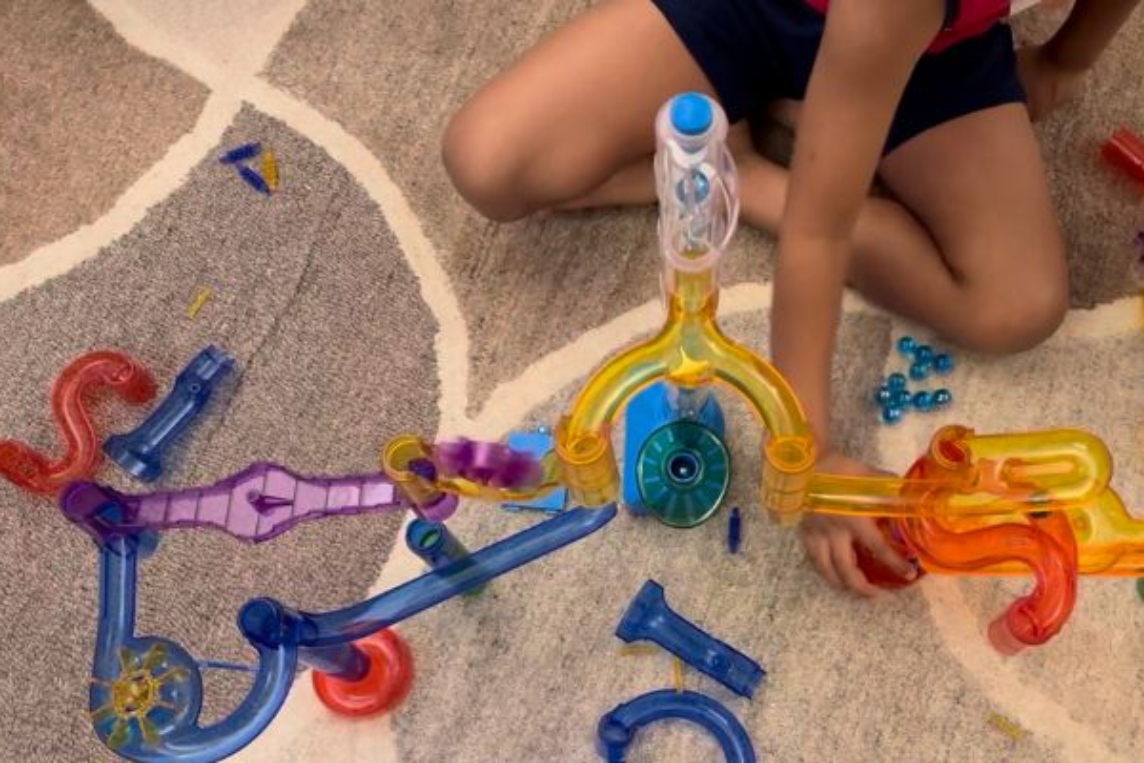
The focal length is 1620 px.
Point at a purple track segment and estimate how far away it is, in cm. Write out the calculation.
Position in the image: (233, 502)
Endpoints: (61, 510), (393, 494)
Size in pixels = √((393 − 61)² + (510 − 494)²) = 332 px
Real size ≈ 21.1 cm
Depth = focal length × real size ÷ size in pixels = 1620 × 21.1 ÷ 332 = 103.0 cm
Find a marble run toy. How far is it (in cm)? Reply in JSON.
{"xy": [788, 437], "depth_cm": 93.2}
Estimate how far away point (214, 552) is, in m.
1.256
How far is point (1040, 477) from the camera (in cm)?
100.0
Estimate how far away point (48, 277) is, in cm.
133.8
